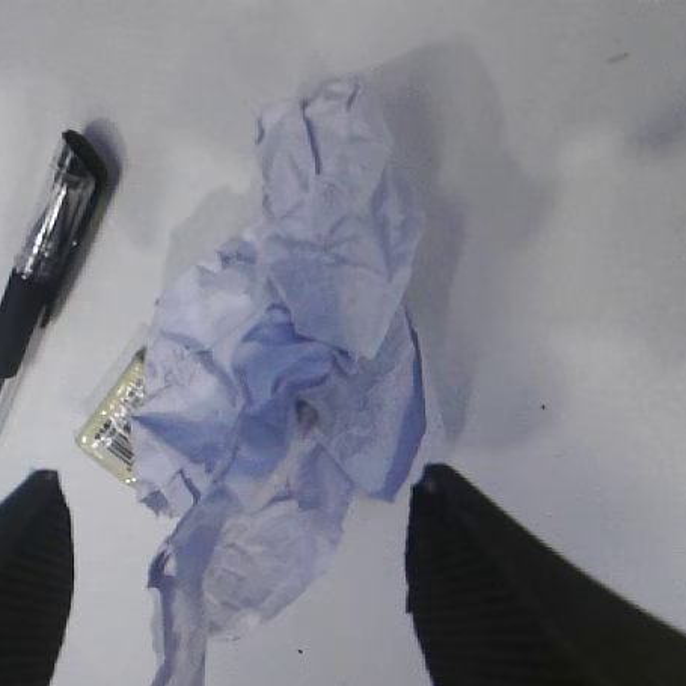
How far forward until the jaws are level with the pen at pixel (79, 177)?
79mm
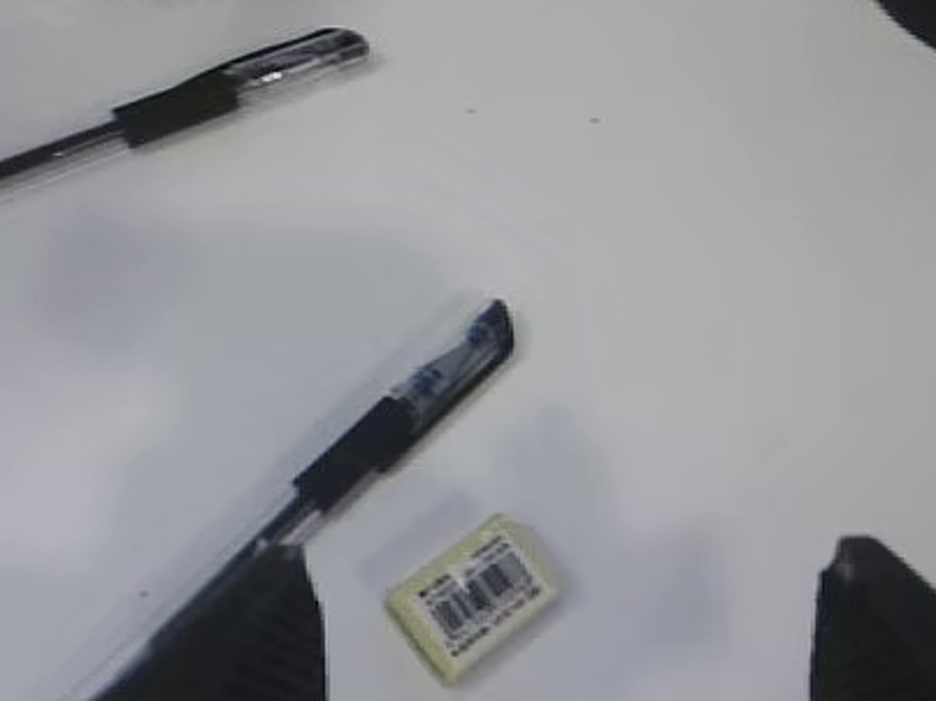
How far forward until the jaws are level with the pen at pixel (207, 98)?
194mm
